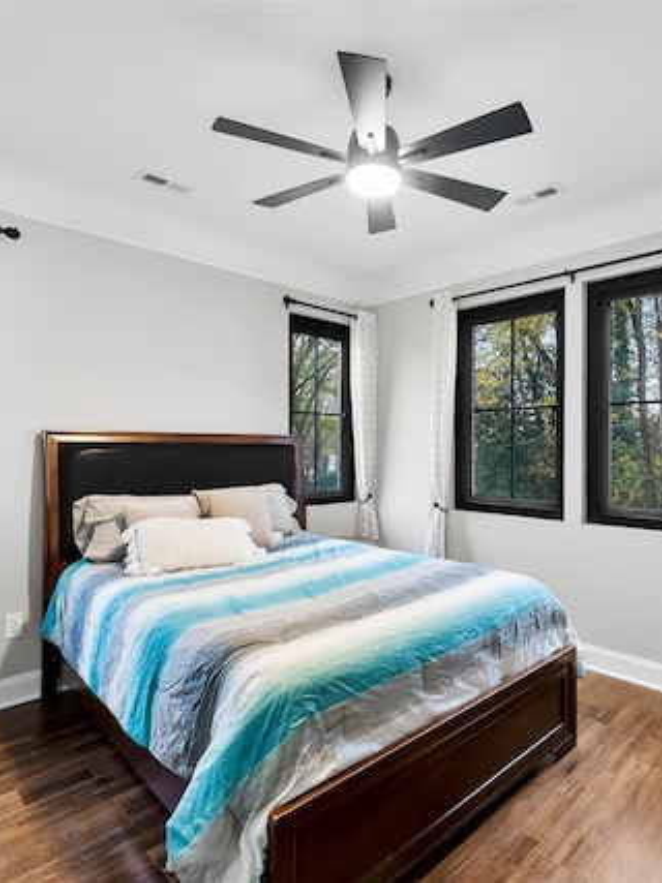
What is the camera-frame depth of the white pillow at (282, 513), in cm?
350.8
